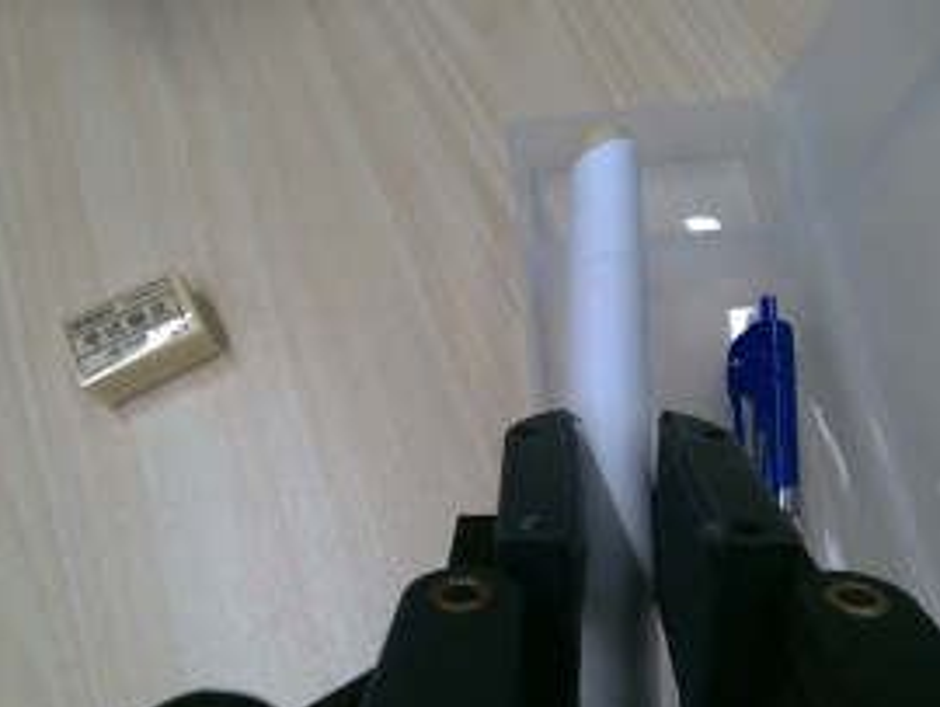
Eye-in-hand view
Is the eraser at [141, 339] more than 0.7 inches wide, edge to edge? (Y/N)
Y.
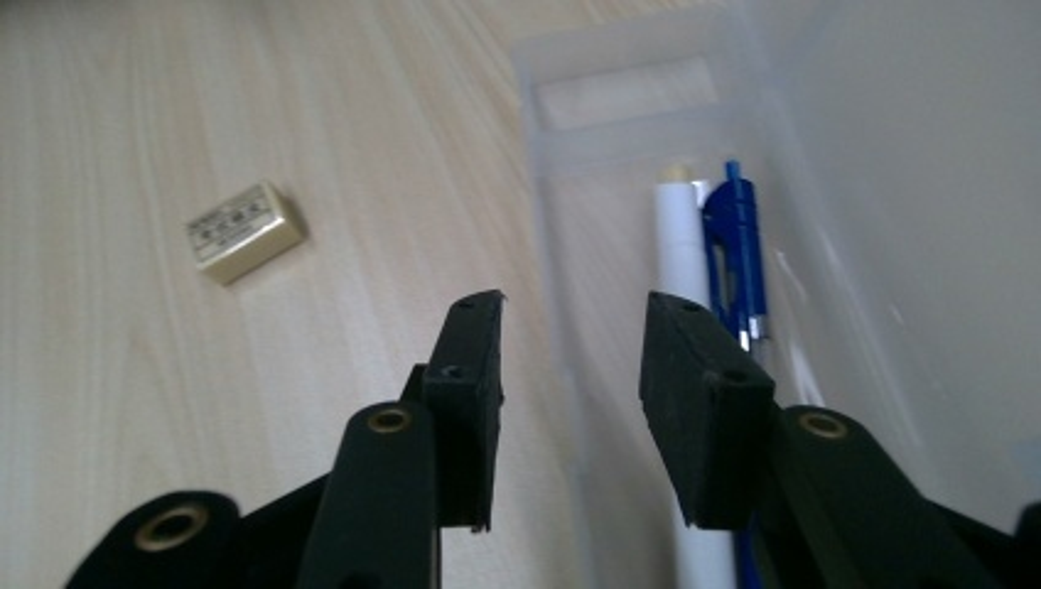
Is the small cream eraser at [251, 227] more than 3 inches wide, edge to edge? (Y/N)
N.
